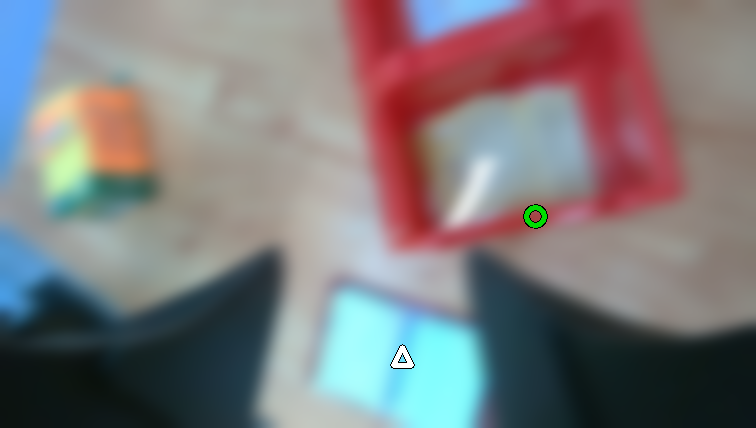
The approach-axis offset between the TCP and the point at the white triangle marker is 3 centimeters.
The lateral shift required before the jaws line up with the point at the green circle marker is 10 centimeters to the right.
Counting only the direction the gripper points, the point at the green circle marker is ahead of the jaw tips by 6 centimeters.
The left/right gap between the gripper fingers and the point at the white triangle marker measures 3 centimeters to the right.
